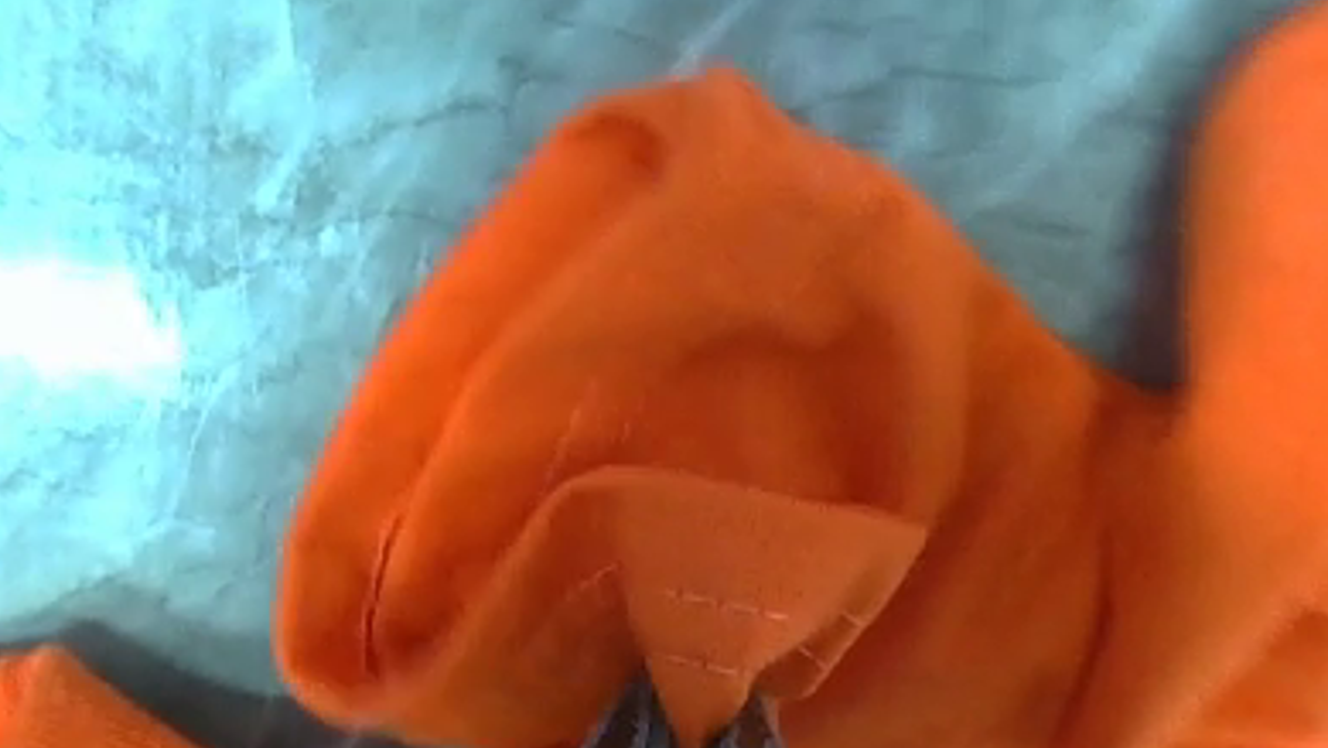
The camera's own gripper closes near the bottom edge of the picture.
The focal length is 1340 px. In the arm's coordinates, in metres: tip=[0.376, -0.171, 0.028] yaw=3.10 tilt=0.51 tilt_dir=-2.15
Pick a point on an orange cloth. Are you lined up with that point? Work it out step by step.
Orange cloth: pixel (1281, 681)
Going straight down, the gripper lands at: (680, 660)
Gap right in the picture ≈ 0.065 m
Gap up in the picture ≈ 0.003 m
Picture right, in the arm's axes = (cos(yaw), sin(yaw)) = (cos(3.10), sin(3.10)) = (-0.999, 0.042)
Picture up, in the arm's axes = (-sin(yaw), cos(yaw)) = (-0.042, -0.999)
Move = gap right · picture right + gap up · picture up = 0.065 · (-0.999, 0.042) + 0.003 · (-0.042, -0.999) = (-0.065, 0.000) m
Goal = tip + move = (0.376, -0.171) + (-0.065, 0.000) = (0.311, -0.171) m
Distance to move = √((-0.065)² + 0.000²) = 0.065 m
Lined up (within 0.02 m)? 0.065 ≥ 0.02, so no
